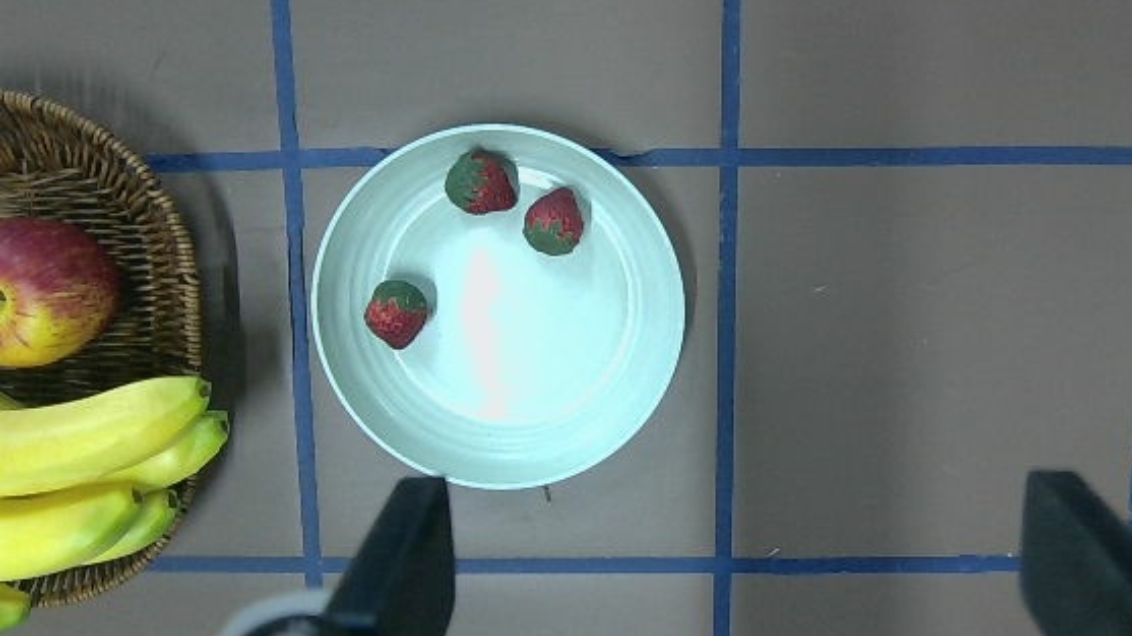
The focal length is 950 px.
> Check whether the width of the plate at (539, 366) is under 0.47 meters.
yes
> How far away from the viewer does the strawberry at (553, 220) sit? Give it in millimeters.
Its depth is about 492 millimeters.
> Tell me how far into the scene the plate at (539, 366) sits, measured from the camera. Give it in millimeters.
Approximately 528 millimeters.
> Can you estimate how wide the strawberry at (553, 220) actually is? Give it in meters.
The strawberry at (553, 220): about 0.031 meters.
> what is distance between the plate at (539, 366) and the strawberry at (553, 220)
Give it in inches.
~3.5 inches
